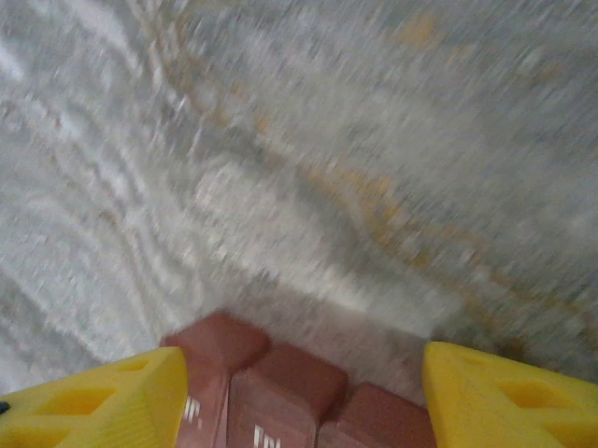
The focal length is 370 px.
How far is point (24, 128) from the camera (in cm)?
18.1
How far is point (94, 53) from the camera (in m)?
0.140
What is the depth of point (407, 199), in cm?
8.9
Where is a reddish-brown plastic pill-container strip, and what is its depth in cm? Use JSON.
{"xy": [283, 397], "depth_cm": 9.4}
